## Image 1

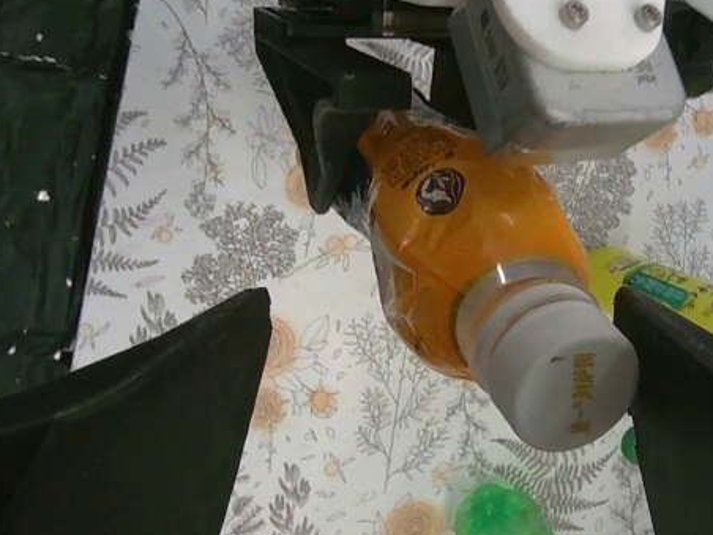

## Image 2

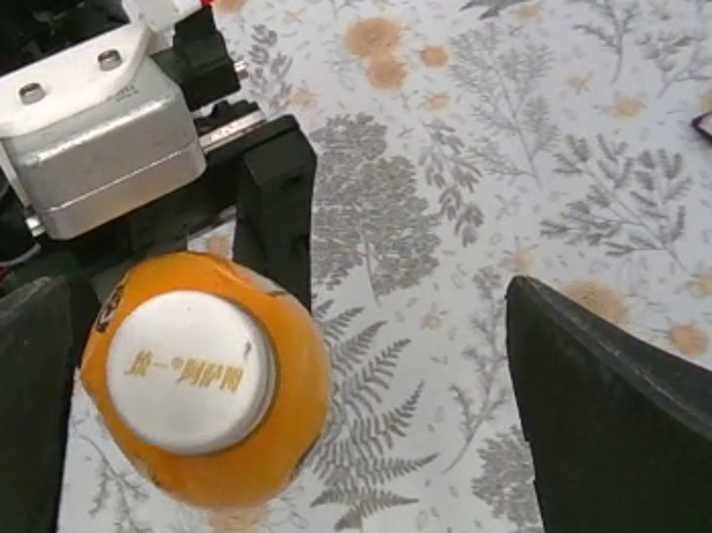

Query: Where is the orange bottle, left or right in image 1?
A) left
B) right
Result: B) right
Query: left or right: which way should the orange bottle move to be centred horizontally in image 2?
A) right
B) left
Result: A) right
